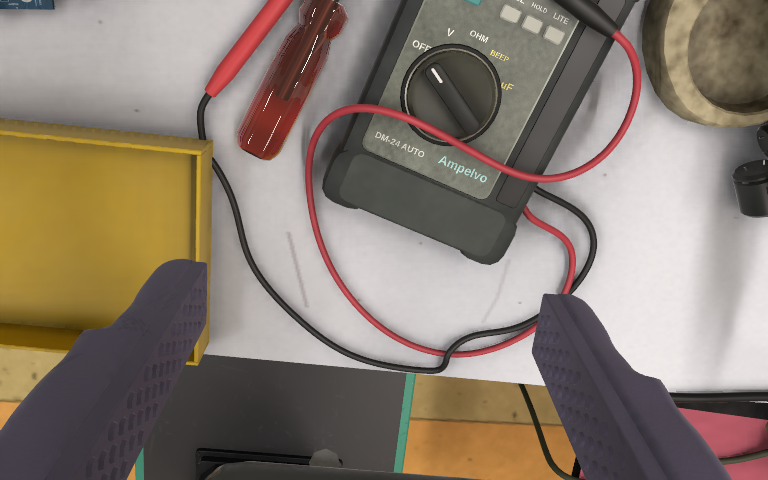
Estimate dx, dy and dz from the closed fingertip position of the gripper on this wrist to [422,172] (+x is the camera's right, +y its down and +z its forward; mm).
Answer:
(19, -46, 132)

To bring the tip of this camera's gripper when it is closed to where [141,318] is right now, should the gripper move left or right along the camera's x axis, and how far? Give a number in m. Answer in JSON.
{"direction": "left", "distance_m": 0.044}

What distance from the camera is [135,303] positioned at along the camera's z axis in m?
0.140

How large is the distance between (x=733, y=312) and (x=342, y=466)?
75.3 centimetres

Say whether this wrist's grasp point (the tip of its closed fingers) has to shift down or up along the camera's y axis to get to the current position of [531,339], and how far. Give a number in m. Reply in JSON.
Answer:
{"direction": "down", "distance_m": 0.037}

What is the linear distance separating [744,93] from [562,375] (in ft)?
0.778

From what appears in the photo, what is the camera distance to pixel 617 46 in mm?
315

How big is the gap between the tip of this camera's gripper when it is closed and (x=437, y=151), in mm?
142

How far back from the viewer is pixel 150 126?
0.325 meters

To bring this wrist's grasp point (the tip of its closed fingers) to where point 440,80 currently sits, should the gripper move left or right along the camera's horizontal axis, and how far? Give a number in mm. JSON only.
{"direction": "right", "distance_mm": 25}

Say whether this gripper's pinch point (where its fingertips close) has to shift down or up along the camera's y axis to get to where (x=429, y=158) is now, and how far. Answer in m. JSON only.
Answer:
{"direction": "up", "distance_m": 0.052}

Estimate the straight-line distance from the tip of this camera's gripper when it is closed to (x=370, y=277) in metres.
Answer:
0.186

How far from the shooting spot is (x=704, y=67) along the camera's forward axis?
12.32 inches

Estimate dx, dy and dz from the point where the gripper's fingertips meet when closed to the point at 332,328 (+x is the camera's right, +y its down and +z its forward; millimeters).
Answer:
(-25, 30, 195)

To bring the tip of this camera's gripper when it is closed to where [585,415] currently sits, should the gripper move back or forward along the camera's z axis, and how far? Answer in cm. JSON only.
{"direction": "back", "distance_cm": 3.9}

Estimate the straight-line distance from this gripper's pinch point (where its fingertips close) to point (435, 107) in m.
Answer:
0.141

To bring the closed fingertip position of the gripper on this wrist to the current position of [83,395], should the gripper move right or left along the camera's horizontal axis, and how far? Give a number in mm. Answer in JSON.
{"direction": "left", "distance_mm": 44}

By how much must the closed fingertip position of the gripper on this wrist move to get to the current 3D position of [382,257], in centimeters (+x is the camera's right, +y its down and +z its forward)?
(0.2, -0.8, 18.2)

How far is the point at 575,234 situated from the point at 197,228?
0.611 ft

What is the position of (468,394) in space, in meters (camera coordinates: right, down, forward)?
(0.155, 0.283, 1.251)
